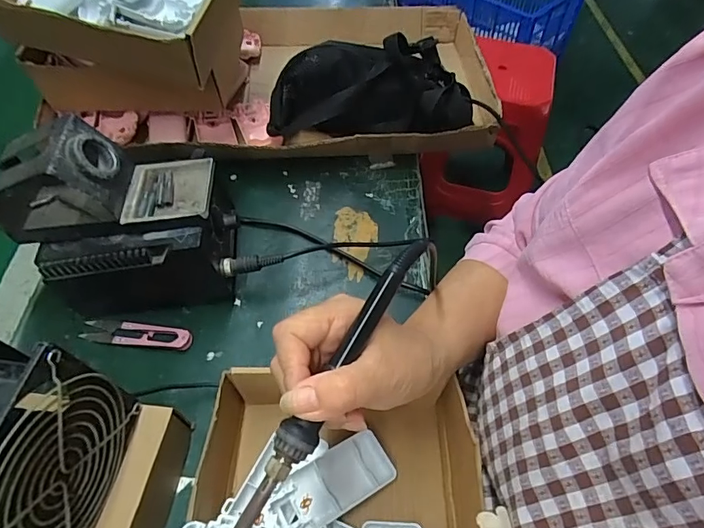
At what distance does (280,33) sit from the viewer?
72.1 centimetres

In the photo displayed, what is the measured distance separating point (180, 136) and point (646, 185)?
0.55m

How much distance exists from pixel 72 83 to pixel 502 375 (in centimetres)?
55.7

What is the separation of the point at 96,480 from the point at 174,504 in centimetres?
8.1

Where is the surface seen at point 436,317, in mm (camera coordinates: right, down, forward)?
(64, 40, 330)

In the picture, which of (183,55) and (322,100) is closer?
(183,55)

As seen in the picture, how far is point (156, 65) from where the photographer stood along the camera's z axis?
0.48m

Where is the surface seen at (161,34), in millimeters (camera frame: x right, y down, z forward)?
(-192, -233, 473)

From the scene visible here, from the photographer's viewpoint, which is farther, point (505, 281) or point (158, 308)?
point (158, 308)

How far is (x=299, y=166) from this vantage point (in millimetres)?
574

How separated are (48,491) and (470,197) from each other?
1.21 m

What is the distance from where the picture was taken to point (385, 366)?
25.5 centimetres

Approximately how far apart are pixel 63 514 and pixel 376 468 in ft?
0.67

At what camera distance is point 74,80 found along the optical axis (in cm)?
53.0

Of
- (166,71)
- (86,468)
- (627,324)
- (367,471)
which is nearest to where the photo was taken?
(627,324)

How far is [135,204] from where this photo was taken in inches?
15.75

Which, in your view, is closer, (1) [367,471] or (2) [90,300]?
(1) [367,471]

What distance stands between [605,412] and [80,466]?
1.002 feet

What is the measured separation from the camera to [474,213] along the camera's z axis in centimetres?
133.1

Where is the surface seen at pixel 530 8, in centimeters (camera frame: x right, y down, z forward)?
(63.1, -90.2, 153.4)

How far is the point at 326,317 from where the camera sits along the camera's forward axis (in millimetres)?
261

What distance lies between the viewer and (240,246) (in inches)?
20.02

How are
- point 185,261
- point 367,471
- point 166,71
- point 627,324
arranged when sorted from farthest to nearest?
1. point 166,71
2. point 185,261
3. point 367,471
4. point 627,324
